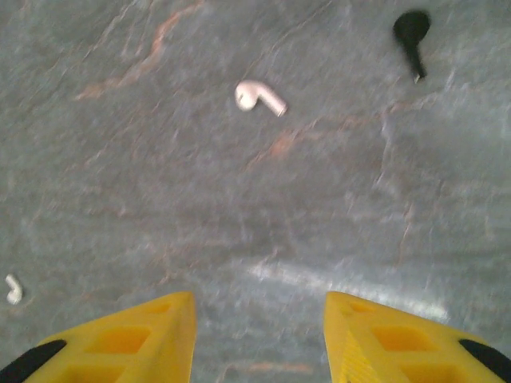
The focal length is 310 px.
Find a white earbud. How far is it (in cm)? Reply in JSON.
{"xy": [259, 96], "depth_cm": 19.3}
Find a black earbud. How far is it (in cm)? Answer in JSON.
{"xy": [411, 33], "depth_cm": 15.0}
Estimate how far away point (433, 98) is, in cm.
15.8
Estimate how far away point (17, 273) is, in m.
0.369
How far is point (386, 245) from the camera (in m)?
0.186
